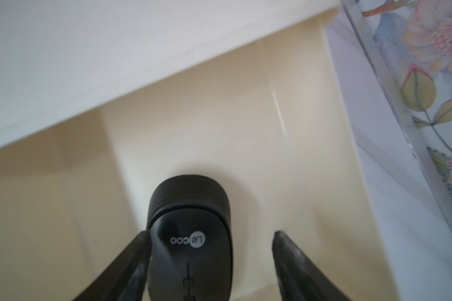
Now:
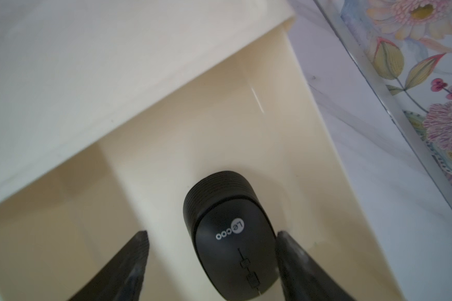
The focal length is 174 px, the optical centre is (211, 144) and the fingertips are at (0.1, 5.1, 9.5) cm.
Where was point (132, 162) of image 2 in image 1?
[132, 141]
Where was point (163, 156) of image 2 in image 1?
[165, 141]
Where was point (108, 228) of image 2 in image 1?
[96, 206]
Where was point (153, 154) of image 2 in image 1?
[155, 137]
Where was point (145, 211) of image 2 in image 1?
[137, 196]
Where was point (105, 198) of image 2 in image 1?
[98, 174]
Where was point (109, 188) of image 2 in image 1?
[104, 163]
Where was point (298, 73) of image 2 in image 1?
[331, 75]
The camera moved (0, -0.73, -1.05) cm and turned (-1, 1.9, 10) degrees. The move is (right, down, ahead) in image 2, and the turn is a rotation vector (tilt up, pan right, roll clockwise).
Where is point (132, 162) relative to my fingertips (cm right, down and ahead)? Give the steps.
In image 1: (132, 141)
Lens distortion: small, but non-square pixels can throw off triangulation
Estimated depth ≈ 14.2 cm
Right of the camera = (x - centre x) * depth / focal length = (132 - 211) * 14.2 / 174 = -6.4 cm
Down from the camera = (y - centre y) * depth / focal length = (162 - 144) * 14.2 / 174 = 1.5 cm
Offset = (right, down, depth) - fingertips = (-6.4, 1.5, 14.2) - (0.1, 5.1, 9.5) = (-6.5, -3.6, 4.7) cm
Is that point where the fingertips would close? no
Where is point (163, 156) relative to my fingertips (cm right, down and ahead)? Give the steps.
In image 1: (165, 141)
Lens distortion: small, but non-square pixels can throw off triangulation
Estimated depth ≈ 14.4 cm
Right of the camera = (x - centre x) * depth / focal length = (163 - 211) * 14.4 / 174 = -4.0 cm
Down from the camera = (y - centre y) * depth / focal length = (156 - 144) * 14.4 / 174 = 1.0 cm
Offset = (right, down, depth) - fingertips = (-4.0, 1.0, 14.4) - (0.1, 5.1, 9.5) = (-4.1, -4.1, 4.9) cm
Is that point where the fingertips would close? no
